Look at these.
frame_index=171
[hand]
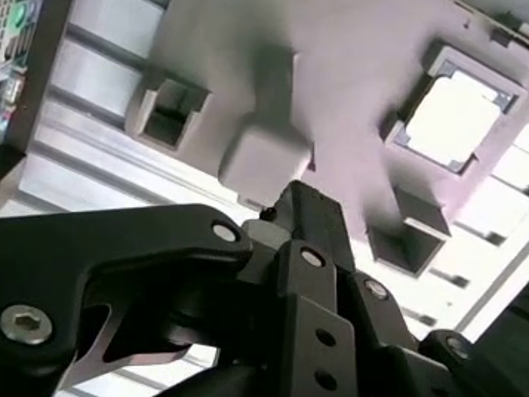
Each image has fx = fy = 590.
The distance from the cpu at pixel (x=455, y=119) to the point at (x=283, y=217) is 21.9 cm.
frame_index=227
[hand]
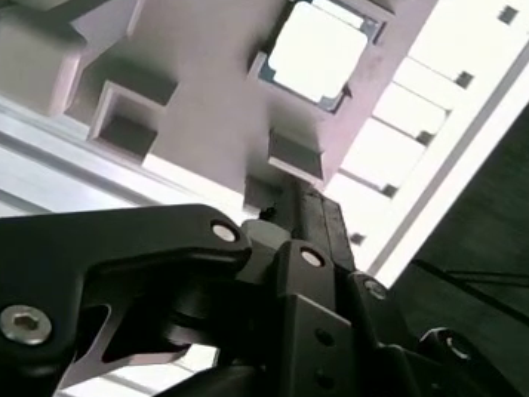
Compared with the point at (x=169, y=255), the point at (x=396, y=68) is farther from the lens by 23.4 cm.
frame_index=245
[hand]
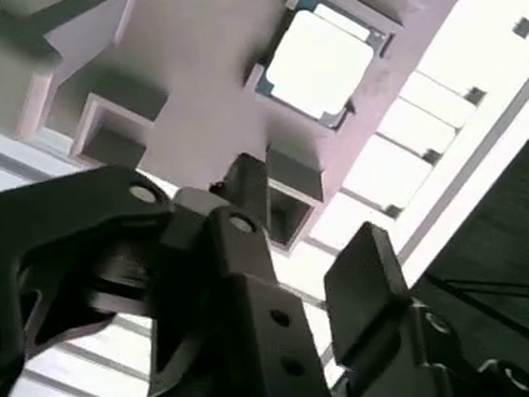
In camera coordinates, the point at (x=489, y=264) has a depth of 132.9 cm.
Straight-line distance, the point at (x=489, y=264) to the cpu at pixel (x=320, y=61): 116.4 cm.
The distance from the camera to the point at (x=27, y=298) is 9.2 cm.
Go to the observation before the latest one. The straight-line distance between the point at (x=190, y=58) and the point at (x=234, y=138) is 5.3 cm.
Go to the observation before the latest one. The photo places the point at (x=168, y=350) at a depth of 11.1 cm.
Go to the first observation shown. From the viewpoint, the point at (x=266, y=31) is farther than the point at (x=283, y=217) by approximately 18.5 cm.
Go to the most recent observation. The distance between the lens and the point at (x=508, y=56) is 31.2 cm.
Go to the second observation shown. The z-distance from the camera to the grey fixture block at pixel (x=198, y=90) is 34.6 cm.
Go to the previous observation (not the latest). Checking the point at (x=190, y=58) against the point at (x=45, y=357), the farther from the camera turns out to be the point at (x=190, y=58).
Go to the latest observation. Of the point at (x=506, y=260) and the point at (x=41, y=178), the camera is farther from the point at (x=506, y=260).
